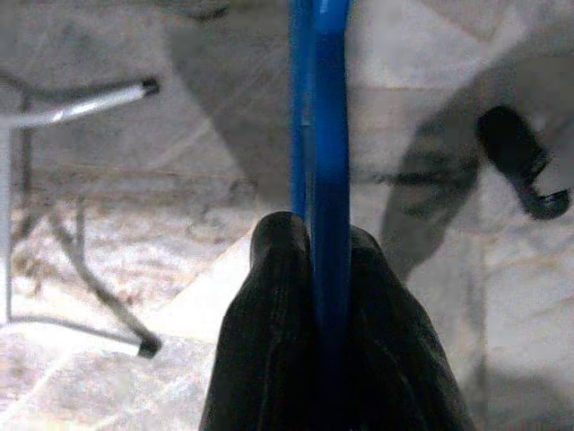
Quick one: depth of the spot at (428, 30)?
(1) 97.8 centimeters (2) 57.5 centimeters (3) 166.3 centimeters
2
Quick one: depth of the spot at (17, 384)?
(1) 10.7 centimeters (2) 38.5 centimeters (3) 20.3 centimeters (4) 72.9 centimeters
4
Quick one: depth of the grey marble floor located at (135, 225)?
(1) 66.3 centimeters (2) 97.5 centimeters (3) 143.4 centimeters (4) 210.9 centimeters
1
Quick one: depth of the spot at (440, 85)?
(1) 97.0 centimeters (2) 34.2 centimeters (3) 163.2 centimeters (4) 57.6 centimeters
4
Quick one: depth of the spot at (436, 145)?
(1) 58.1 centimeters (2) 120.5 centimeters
1
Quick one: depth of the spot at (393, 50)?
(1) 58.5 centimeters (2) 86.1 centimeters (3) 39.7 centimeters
1
